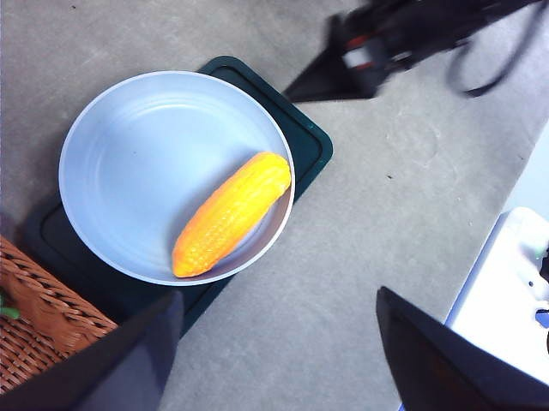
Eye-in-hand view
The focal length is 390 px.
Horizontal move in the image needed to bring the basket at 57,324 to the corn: right.
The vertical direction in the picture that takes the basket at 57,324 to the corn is up.
